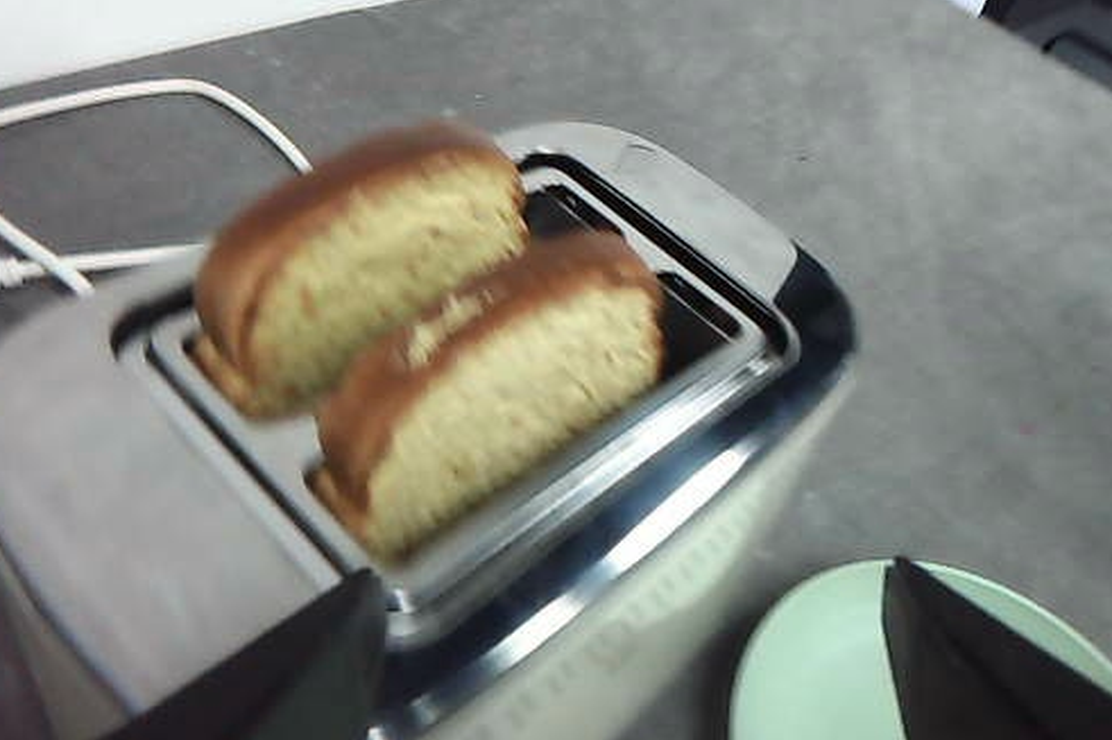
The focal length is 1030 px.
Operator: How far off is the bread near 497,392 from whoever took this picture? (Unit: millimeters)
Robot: The bread near 497,392 sits about 257 mm away.
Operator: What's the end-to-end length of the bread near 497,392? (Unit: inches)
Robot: Around 4.0 in, longest side.
